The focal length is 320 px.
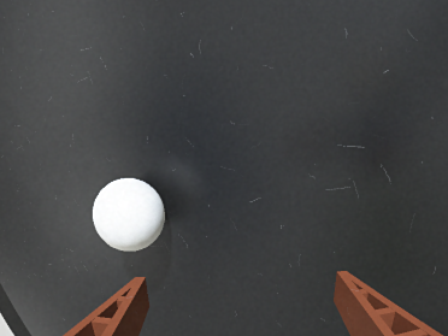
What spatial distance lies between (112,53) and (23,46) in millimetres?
184

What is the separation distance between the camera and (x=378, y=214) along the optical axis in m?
0.217

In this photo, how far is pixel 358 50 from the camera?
19.3 centimetres

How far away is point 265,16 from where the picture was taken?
214mm

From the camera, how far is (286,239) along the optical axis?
25.5 cm

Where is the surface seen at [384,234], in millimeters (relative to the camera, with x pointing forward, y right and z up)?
(218, 122, -52)

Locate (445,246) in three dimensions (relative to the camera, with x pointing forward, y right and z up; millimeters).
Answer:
(198, 168, -62)

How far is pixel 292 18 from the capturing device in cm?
20.6

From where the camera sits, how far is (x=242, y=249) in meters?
0.277

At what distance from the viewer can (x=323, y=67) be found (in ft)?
0.681

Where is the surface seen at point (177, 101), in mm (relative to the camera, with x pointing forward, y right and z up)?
(266, -40, 56)

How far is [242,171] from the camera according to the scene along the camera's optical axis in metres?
0.256

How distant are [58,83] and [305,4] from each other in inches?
11.24

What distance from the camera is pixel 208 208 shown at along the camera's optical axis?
0.280 metres
